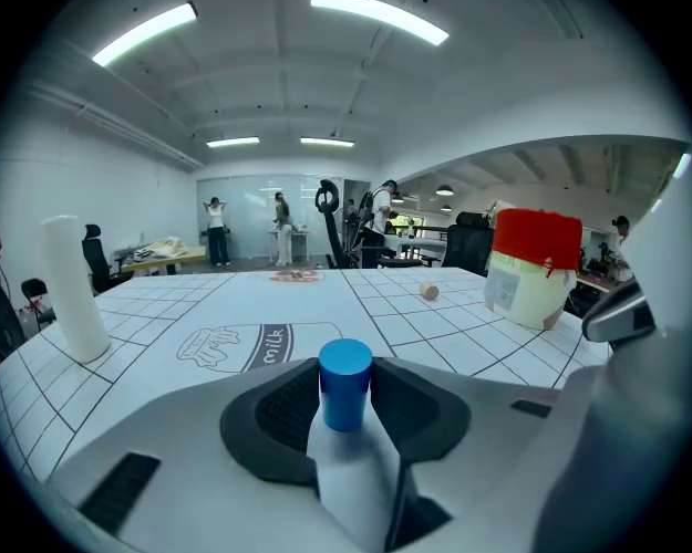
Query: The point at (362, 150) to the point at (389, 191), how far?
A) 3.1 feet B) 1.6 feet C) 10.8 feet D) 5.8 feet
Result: C
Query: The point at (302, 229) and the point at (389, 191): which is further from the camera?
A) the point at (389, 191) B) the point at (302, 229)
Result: B
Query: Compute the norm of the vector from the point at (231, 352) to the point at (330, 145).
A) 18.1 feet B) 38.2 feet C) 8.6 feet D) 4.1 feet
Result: A
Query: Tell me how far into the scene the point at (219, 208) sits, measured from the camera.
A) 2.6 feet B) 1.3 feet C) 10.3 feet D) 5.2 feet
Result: C
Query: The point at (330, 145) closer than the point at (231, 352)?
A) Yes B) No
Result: B
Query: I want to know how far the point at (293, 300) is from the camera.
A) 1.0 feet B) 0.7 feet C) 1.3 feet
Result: A
